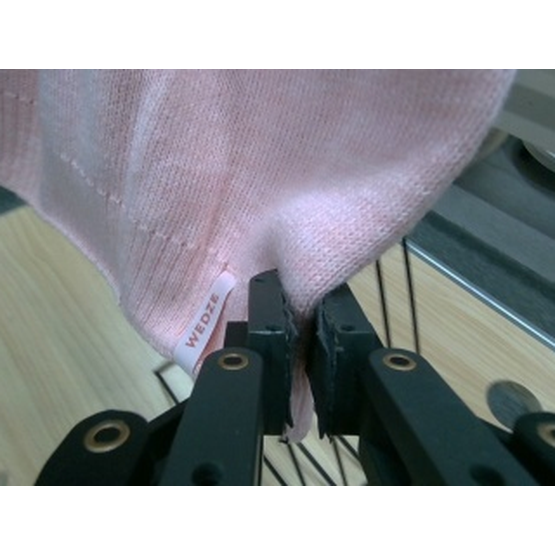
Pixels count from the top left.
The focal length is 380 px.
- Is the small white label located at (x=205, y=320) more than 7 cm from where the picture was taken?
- Yep
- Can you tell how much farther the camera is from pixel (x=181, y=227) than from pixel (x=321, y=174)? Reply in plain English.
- Pixel (x=181, y=227) is more remote from the camera than pixel (x=321, y=174) by 3.5 cm.
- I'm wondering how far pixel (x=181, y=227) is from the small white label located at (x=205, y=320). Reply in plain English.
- The 3D distance between the small white label located at (x=205, y=320) and pixel (x=181, y=227) comes to 3.6 cm.
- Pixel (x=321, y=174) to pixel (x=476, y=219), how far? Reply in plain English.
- The straight-line distance between pixel (x=321, y=174) and pixel (x=476, y=219) is 146.7 cm.
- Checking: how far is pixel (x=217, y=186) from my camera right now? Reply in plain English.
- In camera coordinates, pixel (x=217, y=186) has a depth of 13.6 cm.
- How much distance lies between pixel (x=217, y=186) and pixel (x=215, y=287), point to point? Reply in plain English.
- The distance from pixel (x=217, y=186) to pixel (x=215, y=287) is 3.8 cm.
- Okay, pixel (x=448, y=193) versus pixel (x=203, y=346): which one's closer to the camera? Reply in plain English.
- Looking at pixel (x=448, y=193) and pixel (x=203, y=346), the camera sits closer to pixel (x=203, y=346).
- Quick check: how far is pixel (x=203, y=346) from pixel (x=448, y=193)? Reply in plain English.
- Pixel (x=203, y=346) and pixel (x=448, y=193) sit about 153.1 cm from each other.
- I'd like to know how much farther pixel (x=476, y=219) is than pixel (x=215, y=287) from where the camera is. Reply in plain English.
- Compared with pixel (x=215, y=287), pixel (x=476, y=219) is farther from the lens by 123.9 cm.
